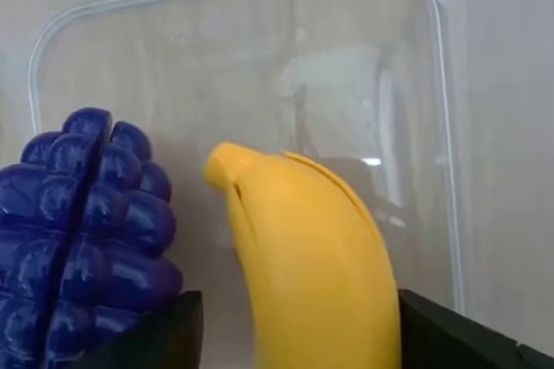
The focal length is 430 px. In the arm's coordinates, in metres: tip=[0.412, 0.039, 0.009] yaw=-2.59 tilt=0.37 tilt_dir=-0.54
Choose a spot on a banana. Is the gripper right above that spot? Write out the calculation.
Banana: at (311, 292)
Going straight down, the gripper lands at: (295, 306)
Offset right in the picture ≈ 0.005 m
Offset up in the picture ≈ 0.008 m
Picture right, in the arm's axes = (cos(yaw), sin(yaw)) = (cos(-2.59), sin(-2.59)) = (-0.852, -0.524)
Picture up, in the arm's axes = (-sin(yaw), cos(yaw)) = (0.524, -0.852)
Move = offset right × picture right + offset up × picture up = 0.005 × (-0.852, -0.524) + 0.008 × (0.524, -0.852) = (0.000, -0.009) m
Goal = tip + move = (0.412, 0.039) + (0.000, -0.009) = (0.412, 0.030) m
Distance to move = √(0.000² + (-0.009)²) = 0.009 m
Lined up (within 0.02 m)? 0.009 < 0.02, so yes
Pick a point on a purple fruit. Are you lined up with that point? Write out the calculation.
Purple fruit: at (68, 265)
Going straight down, the gripper lands at: (295, 306)
Offset right in the picture ≈ -0.042 m
Offset up in the picture ≈ 0.013 m
Picture right, in the arm's axes = (cos(yaw), sin(yaw)) = (cos(-2.59), sin(-2.59)) = (-0.852, -0.524)
Picture up, in the arm's axes = (-sin(yaw), cos(yaw)) = (0.524, -0.852)
Move = offset right × picture right + offset up × picture up = -0.042 × (-0.852, -0.524) + 0.013 × (0.524, -0.852) = (0.043, 0.011) m
Goal = tip + move = (0.412, 0.039) + (0.043, 0.011) = (0.455, 0.050) m
Distance to move = √(0.043² + 0.011²) = 0.044 m
Lined up (within 0.02 m)? 0.044 ≥ 0.02, so no
